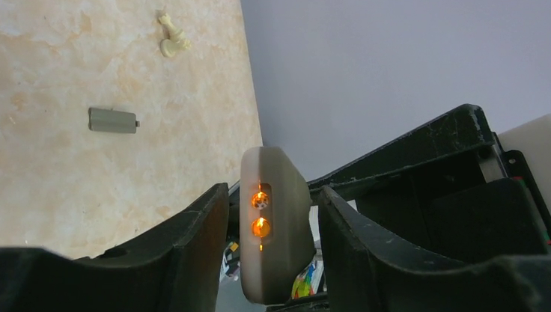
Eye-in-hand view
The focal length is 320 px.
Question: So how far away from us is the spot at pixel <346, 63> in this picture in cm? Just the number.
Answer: 72.0

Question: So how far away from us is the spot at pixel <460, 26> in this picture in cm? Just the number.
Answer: 63.5

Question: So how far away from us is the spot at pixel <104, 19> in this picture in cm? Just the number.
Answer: 35.0

